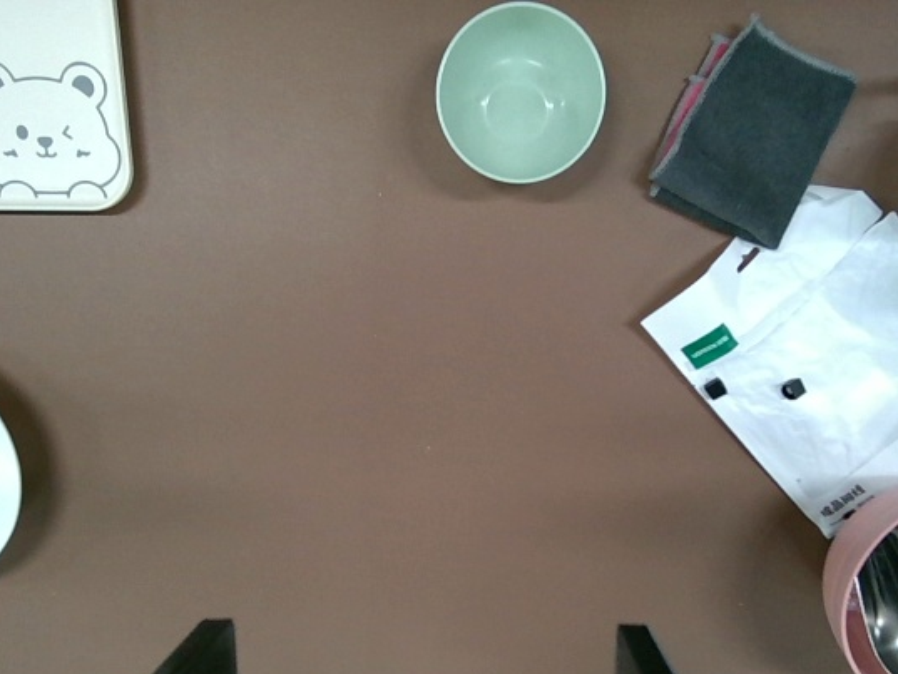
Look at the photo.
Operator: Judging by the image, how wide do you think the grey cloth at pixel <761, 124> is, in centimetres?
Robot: Probably around 10.4 centimetres.
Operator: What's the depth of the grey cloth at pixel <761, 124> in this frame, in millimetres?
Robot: Looks like 491 millimetres.
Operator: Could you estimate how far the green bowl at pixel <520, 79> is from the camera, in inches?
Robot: 19.2 inches.
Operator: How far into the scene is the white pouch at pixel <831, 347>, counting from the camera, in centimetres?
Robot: 53.4 centimetres, roughly.
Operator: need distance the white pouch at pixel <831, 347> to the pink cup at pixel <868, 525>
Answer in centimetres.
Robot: I'd say 14.8 centimetres.
